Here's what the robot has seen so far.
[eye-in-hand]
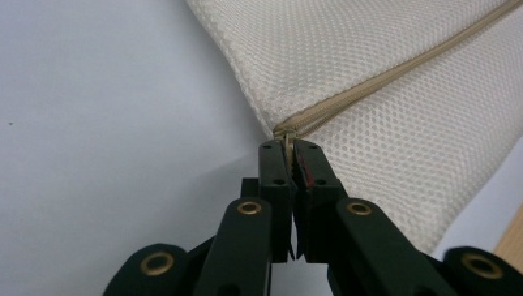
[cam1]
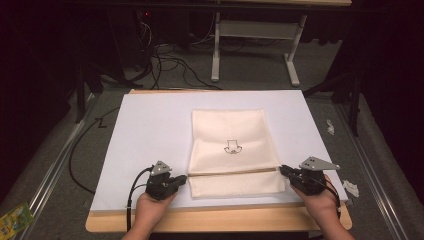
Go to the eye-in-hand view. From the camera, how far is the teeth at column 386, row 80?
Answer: Its depth is about 0.173 m.
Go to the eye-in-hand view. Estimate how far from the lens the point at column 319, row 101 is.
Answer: 0.145 m from the camera.
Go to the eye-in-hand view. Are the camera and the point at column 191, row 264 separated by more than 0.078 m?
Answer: no
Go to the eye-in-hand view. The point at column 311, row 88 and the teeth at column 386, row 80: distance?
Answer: My estimate is 0.057 m.
